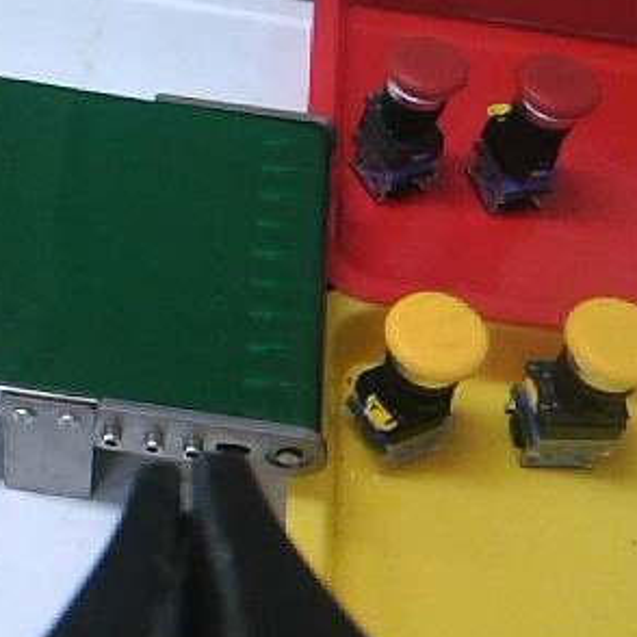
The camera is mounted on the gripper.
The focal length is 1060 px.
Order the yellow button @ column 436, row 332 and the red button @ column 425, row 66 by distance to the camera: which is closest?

the yellow button

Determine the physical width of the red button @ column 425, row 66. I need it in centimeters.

3.5 cm

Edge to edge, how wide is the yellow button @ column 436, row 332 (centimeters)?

3.6 cm

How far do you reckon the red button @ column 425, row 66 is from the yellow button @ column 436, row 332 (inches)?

5.6 in

